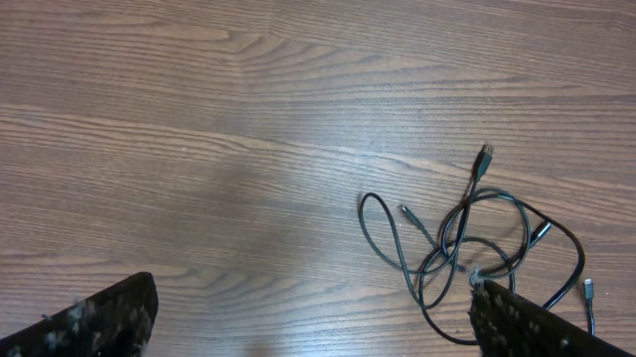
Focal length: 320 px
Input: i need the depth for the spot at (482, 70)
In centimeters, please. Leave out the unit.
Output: 40.4
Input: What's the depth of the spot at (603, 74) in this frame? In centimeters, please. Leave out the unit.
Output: 41.5
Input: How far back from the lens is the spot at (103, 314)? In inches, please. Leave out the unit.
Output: 2.8
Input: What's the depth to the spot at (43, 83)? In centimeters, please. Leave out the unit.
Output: 36.9
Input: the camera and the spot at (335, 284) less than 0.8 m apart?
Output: Yes
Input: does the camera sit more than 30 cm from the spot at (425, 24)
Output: Yes
